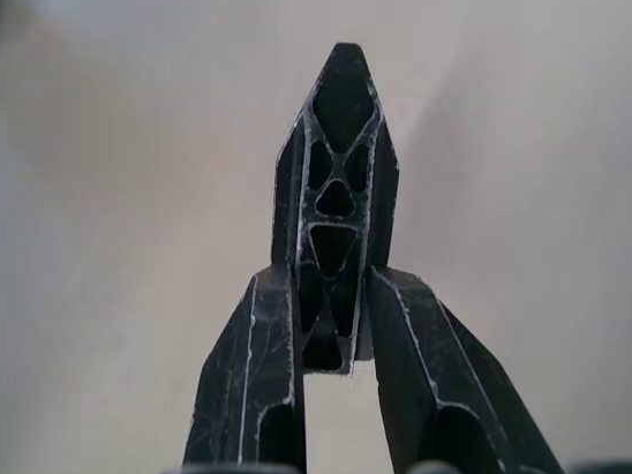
From the viewpoint of this photo, pixel [353, 54] is nine centimetres away.
From the viewpoint of this photo, pixel [358, 136] is nine centimetres away.
The distance from the camera to pixel [434, 112] is fourteen centimetres.
The image puts pixel [411, 352] at a depth of seven centimetres.
The nearer to the camera, of pixel [375, 345] and pixel [433, 396], is pixel [433, 396].
The straight-line distance between pixel [353, 54] and pixel [474, 406] is seven centimetres.
The depth of pixel [474, 406] is six centimetres.
The actual distance between pixel [358, 136] and pixel [434, 112] is close to six centimetres.
